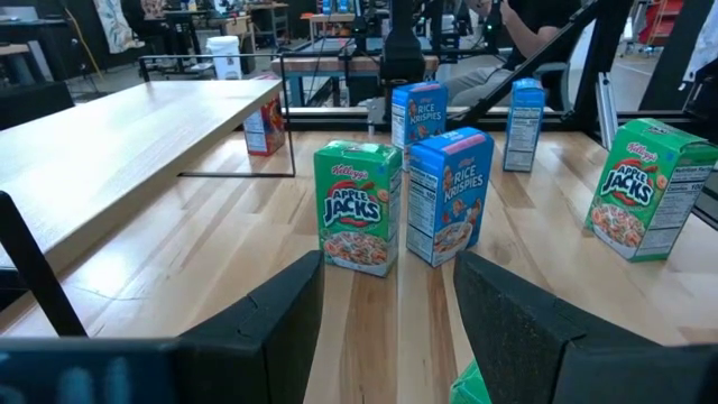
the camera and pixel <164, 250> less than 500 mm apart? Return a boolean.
true
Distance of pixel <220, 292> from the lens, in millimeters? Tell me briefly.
Around 348 mm.
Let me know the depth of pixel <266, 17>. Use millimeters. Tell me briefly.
Around 4994 mm.
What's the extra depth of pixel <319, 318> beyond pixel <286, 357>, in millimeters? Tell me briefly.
My estimate is 26 mm.
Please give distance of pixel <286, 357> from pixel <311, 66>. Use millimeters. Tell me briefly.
Best guess: 1816 mm.
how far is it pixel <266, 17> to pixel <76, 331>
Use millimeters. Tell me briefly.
5627 mm or so.
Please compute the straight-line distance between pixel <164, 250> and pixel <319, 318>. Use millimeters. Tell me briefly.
Looks like 378 mm.
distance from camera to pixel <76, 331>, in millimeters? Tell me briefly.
It's roughly 175 mm from the lens.
